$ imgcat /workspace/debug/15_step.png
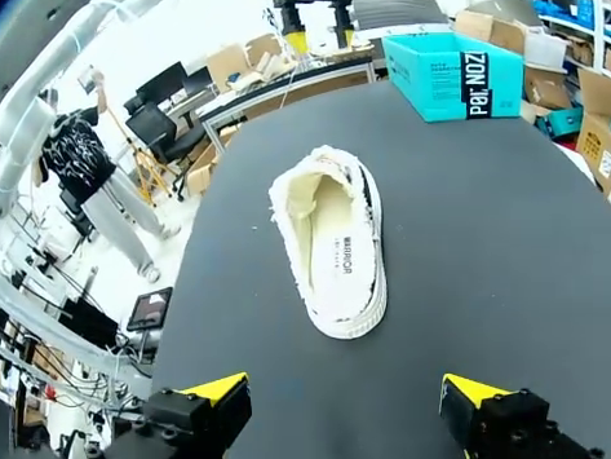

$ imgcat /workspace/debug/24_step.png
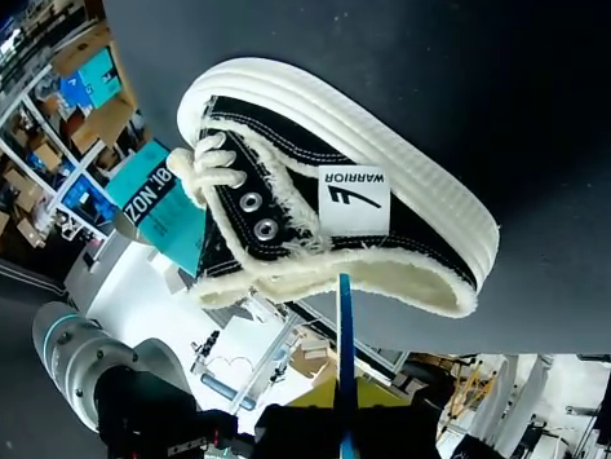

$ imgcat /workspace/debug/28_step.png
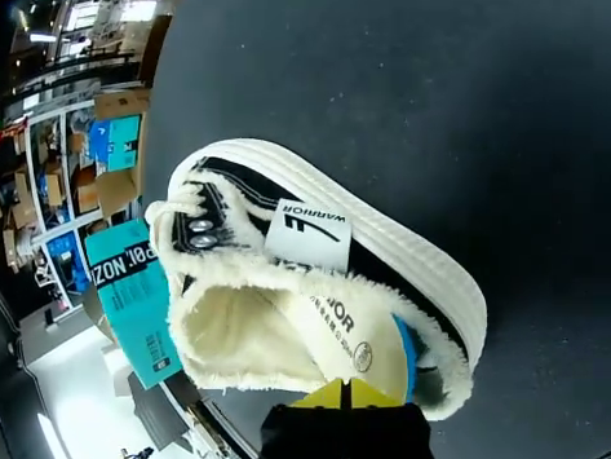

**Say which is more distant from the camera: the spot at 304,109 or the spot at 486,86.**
The spot at 304,109 is farther.

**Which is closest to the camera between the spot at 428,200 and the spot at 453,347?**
It looks like the spot at 453,347 is nearer.

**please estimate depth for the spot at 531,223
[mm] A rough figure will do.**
Roughly 89 millimeters from the viewpoint.

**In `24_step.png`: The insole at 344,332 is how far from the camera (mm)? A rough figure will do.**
Somewhere near 100 millimeters.

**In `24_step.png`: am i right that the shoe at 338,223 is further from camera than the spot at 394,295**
No.

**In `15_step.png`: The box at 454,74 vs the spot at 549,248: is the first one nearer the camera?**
No.

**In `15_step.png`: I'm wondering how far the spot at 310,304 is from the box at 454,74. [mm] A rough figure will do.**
458 millimeters or so.

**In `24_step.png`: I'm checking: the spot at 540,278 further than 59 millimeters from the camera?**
Yes.

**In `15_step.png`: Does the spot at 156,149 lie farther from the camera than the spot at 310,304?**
Yes.

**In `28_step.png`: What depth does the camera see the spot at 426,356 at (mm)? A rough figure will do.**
Depth: 92 millimeters.

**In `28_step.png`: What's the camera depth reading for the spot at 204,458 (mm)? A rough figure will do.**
Estimated at 1943 millimeters.

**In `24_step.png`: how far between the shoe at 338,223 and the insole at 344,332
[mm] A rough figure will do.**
Somewhere around 51 millimeters.

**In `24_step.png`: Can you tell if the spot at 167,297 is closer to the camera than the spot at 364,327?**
No.

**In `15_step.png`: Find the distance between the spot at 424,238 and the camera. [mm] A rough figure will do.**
283 millimeters.

